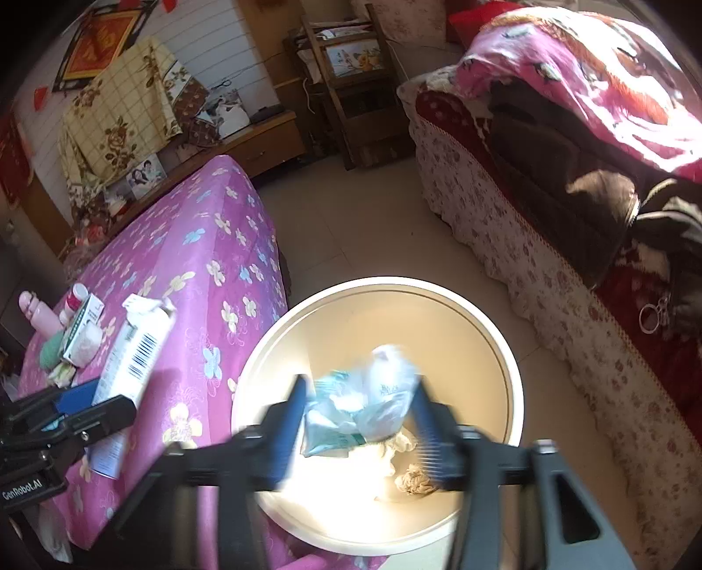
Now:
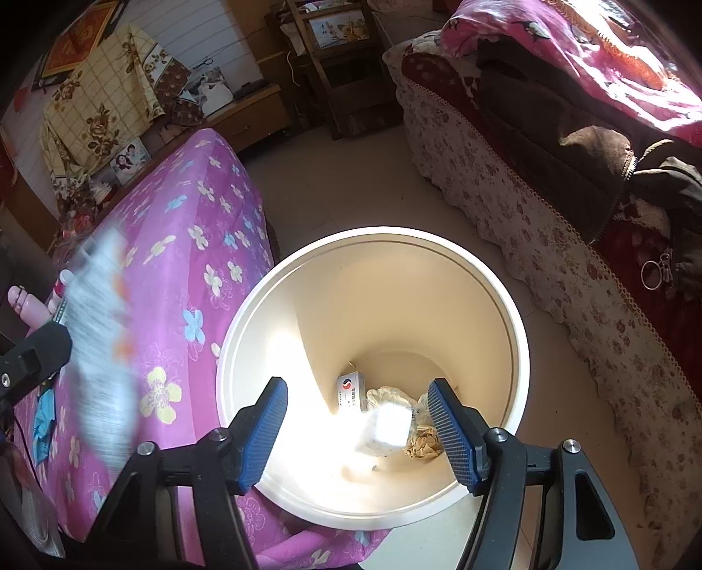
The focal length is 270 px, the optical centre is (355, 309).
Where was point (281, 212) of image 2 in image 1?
[293, 242]
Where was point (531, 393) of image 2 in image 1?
[526, 429]
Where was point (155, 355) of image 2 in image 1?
[178, 392]
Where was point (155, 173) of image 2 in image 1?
[171, 196]
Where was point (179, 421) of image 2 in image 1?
hidden
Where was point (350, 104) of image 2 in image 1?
[364, 135]
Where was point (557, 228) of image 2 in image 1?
[561, 271]
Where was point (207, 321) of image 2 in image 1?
[224, 357]
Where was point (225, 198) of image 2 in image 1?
[241, 231]
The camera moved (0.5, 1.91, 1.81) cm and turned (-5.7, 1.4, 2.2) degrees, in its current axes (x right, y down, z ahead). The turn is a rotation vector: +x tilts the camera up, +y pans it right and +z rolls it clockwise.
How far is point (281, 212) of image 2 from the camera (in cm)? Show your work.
Match in image 1: (293, 242)
Lens distortion: too large to triangulate
Depth ≈ 95.4 cm
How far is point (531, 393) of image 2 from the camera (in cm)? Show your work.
Match in image 1: (526, 429)
Lens distortion: too large to triangulate
Depth ≈ 43.8 cm
